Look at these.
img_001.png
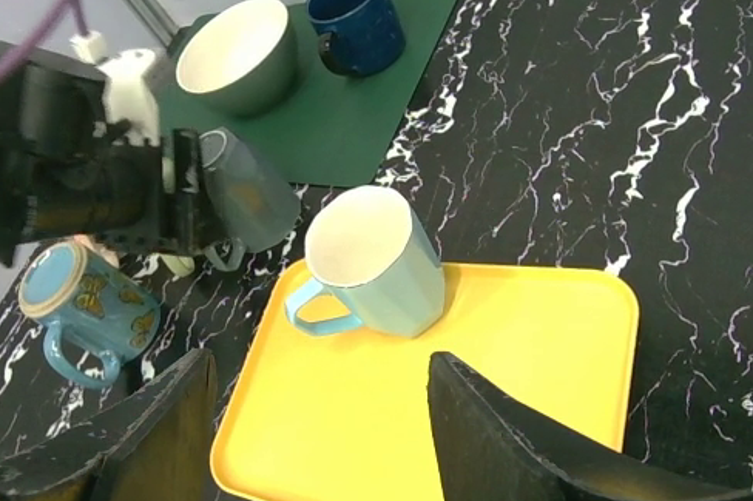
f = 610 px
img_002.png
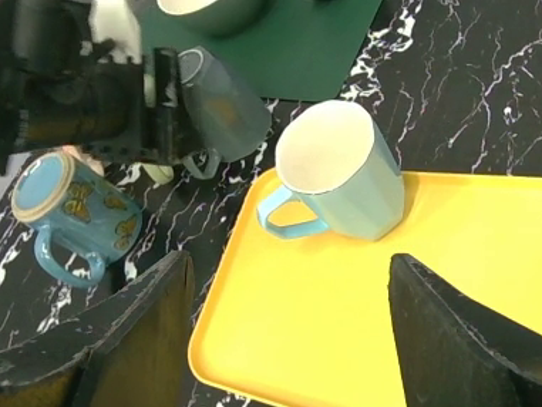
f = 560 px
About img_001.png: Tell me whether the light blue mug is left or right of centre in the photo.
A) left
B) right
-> A
